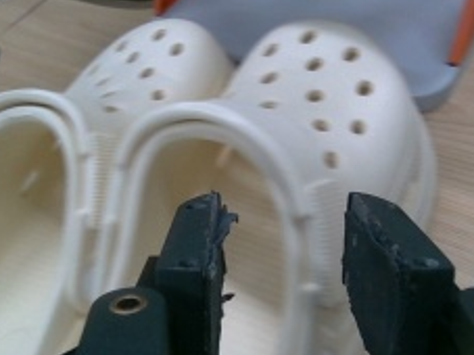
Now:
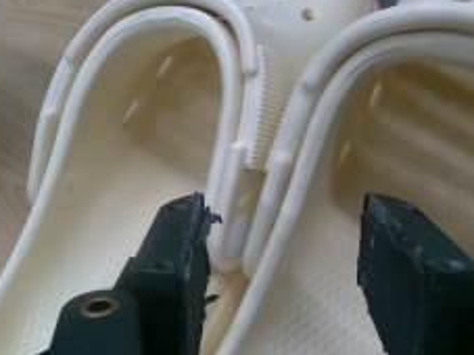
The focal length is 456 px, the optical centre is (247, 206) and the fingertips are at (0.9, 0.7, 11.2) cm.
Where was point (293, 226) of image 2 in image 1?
[125, 272]
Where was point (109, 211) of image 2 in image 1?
[9, 270]
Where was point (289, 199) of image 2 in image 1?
[120, 252]
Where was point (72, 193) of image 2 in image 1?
out of view
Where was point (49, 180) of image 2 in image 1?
out of view
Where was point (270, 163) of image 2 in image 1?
[102, 225]
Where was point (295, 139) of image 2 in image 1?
[118, 204]
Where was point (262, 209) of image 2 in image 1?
[100, 261]
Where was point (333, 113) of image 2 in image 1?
[142, 183]
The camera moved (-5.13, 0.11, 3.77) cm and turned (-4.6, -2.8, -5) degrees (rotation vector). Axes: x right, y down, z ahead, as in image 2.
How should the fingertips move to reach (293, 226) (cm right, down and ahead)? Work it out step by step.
Same point in image 1: (125, 272)
Lens distortion: small
Without the rotation = (125, 272) rotated by (4.6, 2.8, 5) degrees = (146, 225)
Parallax in x = 146 - 293 = -147 px
Pixels from centre = 146 - 247 = -101 px
Depth = (focal length * move right - pixels from centre * move ahead) / parallax = (456 * (-5.13) - (-101) * 3.77) / (-147) = (-2339.28 - (-380.77)) / (-147) = -1958.51 / (-147) = 13.3 cm
Right of the camera = (x - centre x) * depth / focal length = (293 - 247) * 13.3 / 456 = 1.3 cm
Down from the camera = (y - centre y) * depth / focal length = (226 - 206) * 13.3 / 456 = 0.6 cm
From the fingertips = (right, down, depth) - fingertips = (1.3, 0.6, 13.3) - (0.9, 0.7, 11.2) = (0.4, -0.1, 2.1) cm
Between the fingers? no
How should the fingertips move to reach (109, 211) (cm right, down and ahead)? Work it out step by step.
Same point in image 1: (9, 270)
Lens distortion: small
Without the rotation = (9, 270) rotated by (4.6, 2.8, 5) degrees = (35, 213)
Parallax in x = 35 - 109 = -74 px
Pixels from centre = 35 - 247 = -212 px
Depth = (focal length * move right - pixels from centre * move ahead) / parallax = (456 * (-5.13) - (-212) * 3.77) / (-74) = (-2339.28 - (-799.24)) / (-74) = -1540.04 / (-74) = 20.8 cm
Right of the camera = (x - centre x) * depth / focal length = (109 - 247) * 20.8 / 456 = -6.3 cm
Down from the camera = (y - centre y) * depth / focal length = (211 - 206) * 20.8 / 456 = 0.2 cm
From the fingertips = (right, down, depth) - fingertips = (-6.3, 0.2, 20.8) - (0.9, 0.7, 11.2) = (-7.2, -0.5, 9.6) cm
Between the fingers? no
